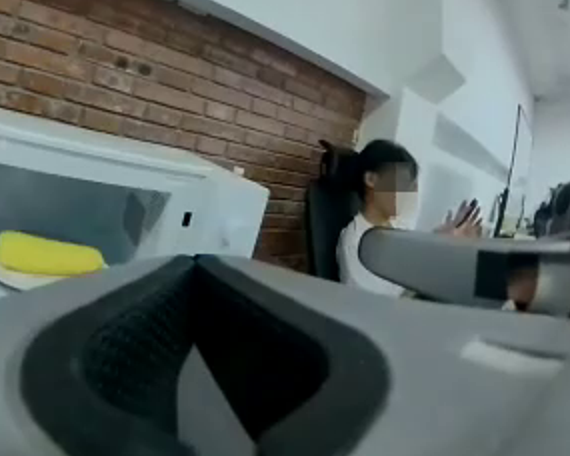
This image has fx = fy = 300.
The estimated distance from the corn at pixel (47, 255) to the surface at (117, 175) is 0.166 meters.
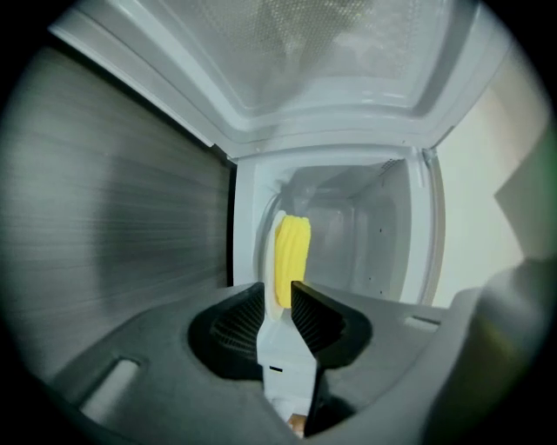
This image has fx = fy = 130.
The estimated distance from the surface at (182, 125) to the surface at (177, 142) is 0.016 meters.
